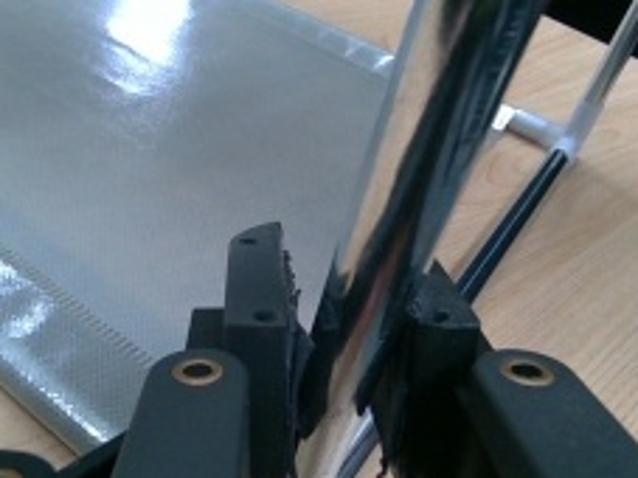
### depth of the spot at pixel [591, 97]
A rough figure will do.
Estimated at 32 centimetres.

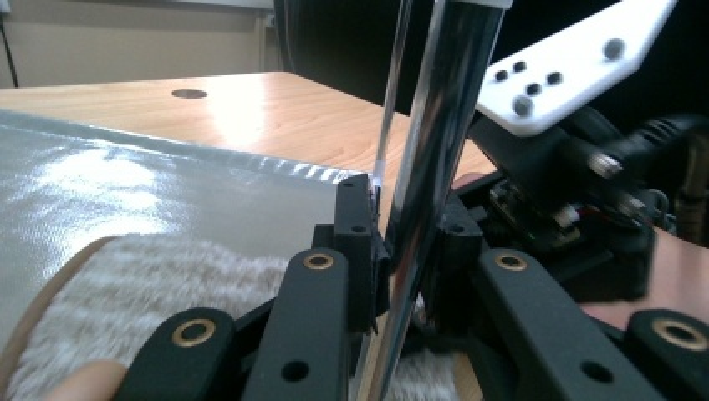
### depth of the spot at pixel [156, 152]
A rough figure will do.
Estimated at 36 centimetres.

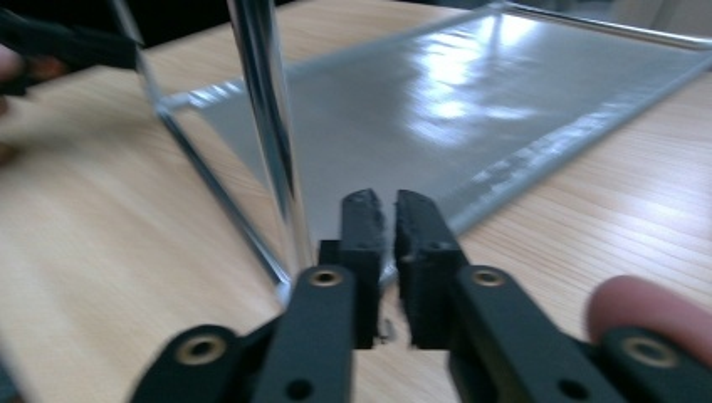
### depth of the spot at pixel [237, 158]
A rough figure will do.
Estimated at 26 centimetres.

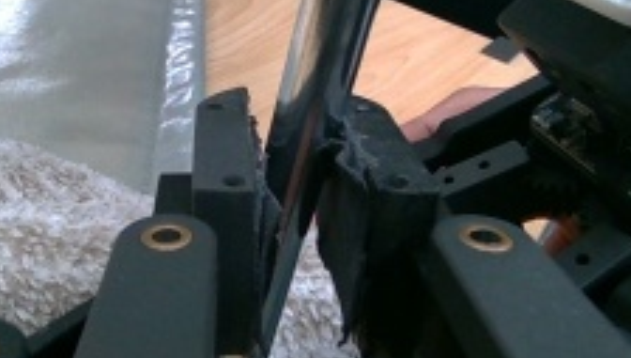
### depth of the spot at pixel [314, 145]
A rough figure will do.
Estimated at 9 centimetres.

